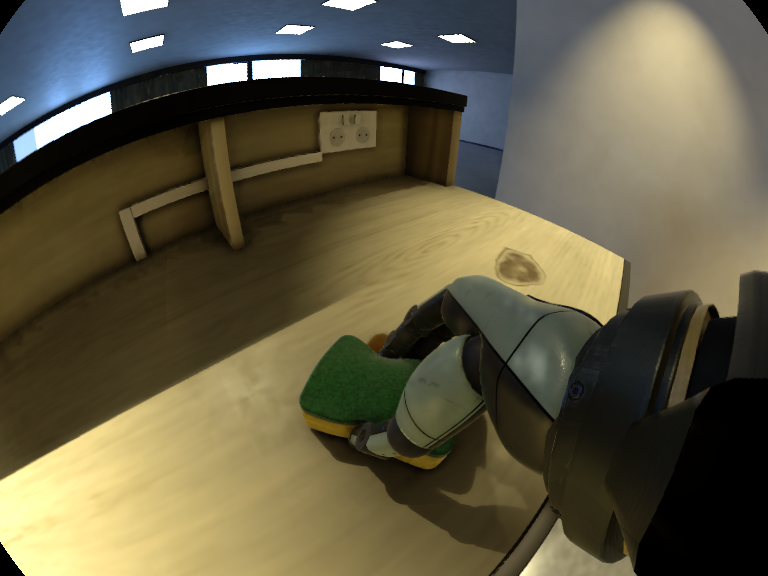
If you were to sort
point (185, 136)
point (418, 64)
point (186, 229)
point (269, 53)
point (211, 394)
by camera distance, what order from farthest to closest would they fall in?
1. point (418, 64)
2. point (269, 53)
3. point (186, 229)
4. point (185, 136)
5. point (211, 394)

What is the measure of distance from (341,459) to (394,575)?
81 mm

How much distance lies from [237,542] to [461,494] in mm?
137

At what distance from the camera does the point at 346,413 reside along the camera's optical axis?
0.146 m

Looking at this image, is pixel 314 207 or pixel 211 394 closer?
pixel 211 394

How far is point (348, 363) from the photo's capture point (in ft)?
0.565

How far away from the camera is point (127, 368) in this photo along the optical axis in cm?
17.7

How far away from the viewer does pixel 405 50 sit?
569.2cm

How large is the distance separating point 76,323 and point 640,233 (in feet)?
6.526

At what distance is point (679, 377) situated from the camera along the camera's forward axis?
0.077 ft

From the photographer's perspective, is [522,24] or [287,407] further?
[522,24]

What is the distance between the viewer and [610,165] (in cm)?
100.9

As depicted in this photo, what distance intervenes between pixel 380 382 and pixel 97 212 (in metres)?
0.483

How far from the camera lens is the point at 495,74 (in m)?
7.055

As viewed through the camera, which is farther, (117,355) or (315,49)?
(315,49)

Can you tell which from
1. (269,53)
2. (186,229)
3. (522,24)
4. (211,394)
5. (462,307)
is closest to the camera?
(462,307)

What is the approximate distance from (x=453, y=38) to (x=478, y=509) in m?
6.826

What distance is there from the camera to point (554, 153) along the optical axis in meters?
1.227

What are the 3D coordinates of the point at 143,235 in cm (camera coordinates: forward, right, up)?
(33.2, -39.8, 8.7)

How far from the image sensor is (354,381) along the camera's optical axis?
0.161 m

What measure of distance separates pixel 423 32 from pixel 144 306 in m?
6.544

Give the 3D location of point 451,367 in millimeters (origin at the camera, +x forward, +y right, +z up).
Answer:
(85, 22, -26)

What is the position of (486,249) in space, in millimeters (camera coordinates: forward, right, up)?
(373, 145, 55)
